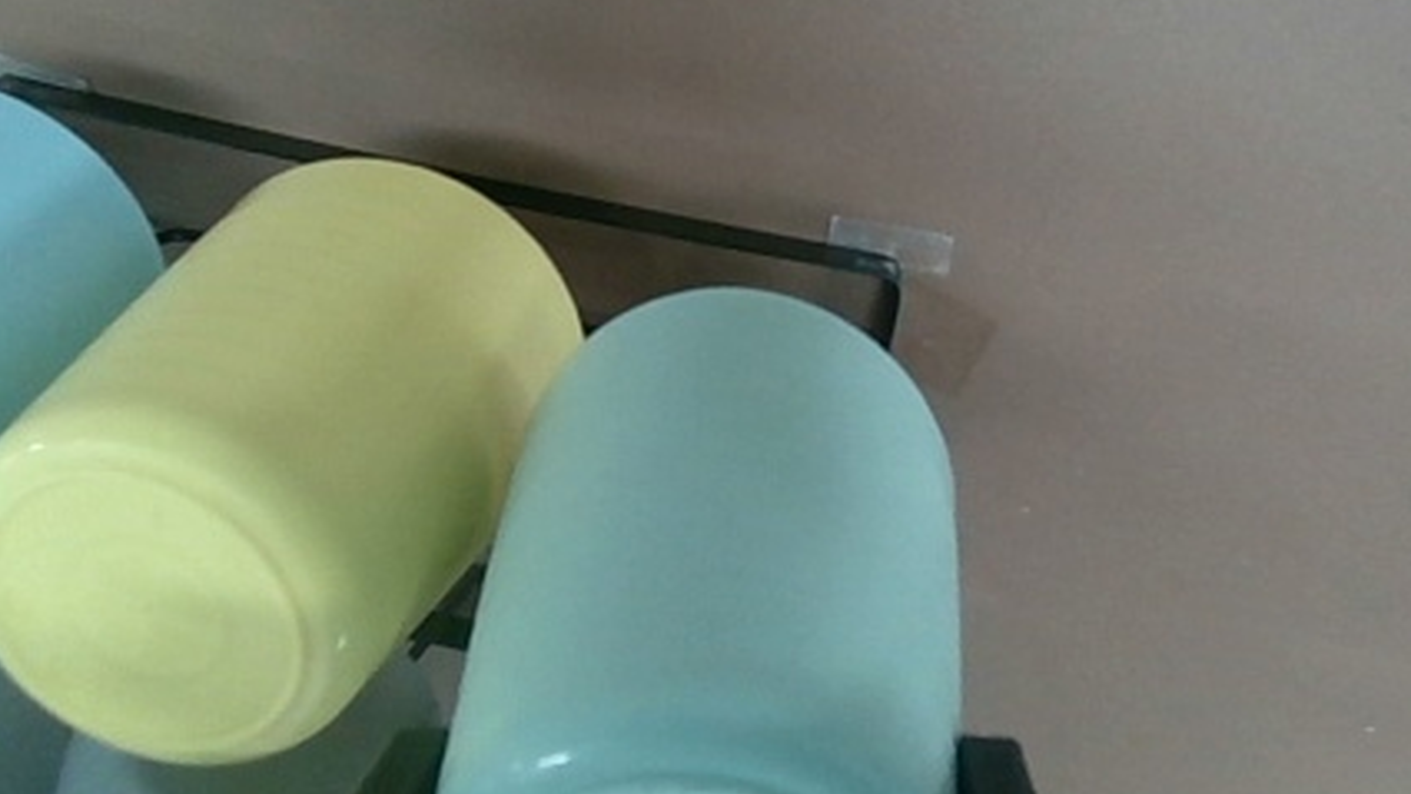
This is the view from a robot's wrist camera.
Query: Would lifting the yellow cup at (257,476) straight up in the picture leave it on the right side of the image?
Result: No
Query: With y pointing up, when moving the mouse from the yellow cup at (257,476) to the mint cup at (705,656), is the vertical offset positive or negative?
Result: Negative
Query: If image x increased to the left instead, would the x of the mint cup at (705,656) minus the x of the yellow cup at (257,476) be negative or positive?
Result: Negative
Query: Taking the top-left corner as the origin, which would have the maximum y pixel coordinate, the mint cup at (705,656) or the yellow cup at (257,476)?
Result: The mint cup
